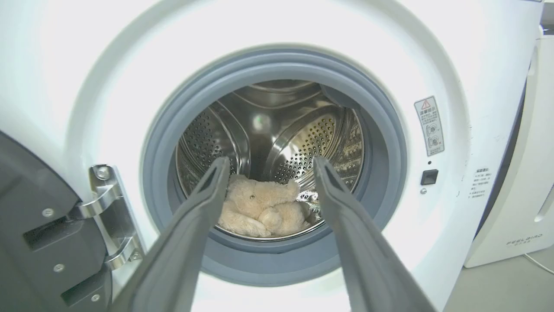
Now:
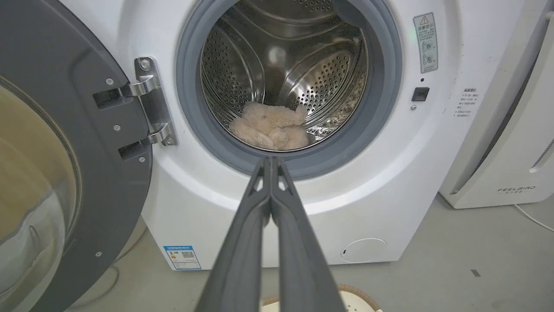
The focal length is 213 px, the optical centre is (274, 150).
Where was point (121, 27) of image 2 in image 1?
[70, 136]
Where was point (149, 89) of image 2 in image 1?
[107, 204]
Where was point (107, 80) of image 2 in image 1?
[44, 212]
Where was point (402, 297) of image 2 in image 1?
out of view
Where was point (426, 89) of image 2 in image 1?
[435, 171]
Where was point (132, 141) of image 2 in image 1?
[81, 280]
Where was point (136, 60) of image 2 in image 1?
[91, 168]
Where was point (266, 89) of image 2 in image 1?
[252, 154]
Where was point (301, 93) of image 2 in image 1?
[289, 157]
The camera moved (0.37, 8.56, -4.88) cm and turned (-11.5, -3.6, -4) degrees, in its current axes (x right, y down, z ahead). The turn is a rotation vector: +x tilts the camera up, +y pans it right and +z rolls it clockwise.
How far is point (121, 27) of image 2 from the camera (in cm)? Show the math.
Same point in image 1: (70, 136)
Lens distortion: too large to triangulate
Depth ≈ 26.3 cm
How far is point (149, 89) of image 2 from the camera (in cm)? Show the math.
Same point in image 1: (107, 204)
Lens distortion: small
Without the rotation = (107, 204) rotated by (11.5, 3.6, 4) degrees = (130, 148)
Shift in y = 148 - 89 = 59 px
Pixels from centre = 148 - 150 = -2 px
Depth = (focal length * move down - pixels from centre * move ahead) / shift = (213 * 8.56 - (-2) * (-4.88)) / 59 = (1823.28 - 9.76) / 59 = 1813.52 / 59 = 30.7 cm
